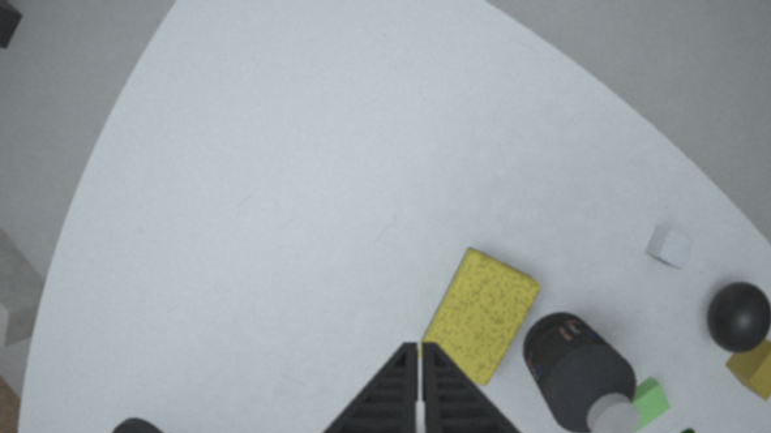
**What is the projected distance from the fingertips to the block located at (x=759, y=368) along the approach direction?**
6.1 in

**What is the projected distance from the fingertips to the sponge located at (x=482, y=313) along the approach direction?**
6.8 in

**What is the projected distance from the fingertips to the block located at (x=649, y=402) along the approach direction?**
7.2 in

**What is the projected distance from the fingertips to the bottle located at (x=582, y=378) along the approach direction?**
3.9 in

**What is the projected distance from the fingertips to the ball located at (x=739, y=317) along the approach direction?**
5.7 in

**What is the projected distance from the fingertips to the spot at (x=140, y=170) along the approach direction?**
8.5 in

